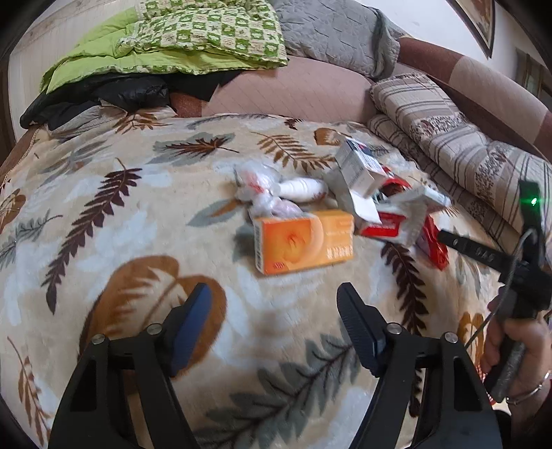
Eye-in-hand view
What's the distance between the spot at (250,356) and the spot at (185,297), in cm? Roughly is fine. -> Looks like 7 centimeters.
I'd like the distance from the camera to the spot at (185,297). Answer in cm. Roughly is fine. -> Depth: 15 centimeters.
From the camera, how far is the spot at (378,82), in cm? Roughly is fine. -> Around 56 centimeters.
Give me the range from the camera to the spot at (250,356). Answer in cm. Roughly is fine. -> Roughly 13 centimeters from the viewpoint.
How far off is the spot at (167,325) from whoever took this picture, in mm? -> 74 millimeters, roughly.
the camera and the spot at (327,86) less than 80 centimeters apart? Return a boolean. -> true
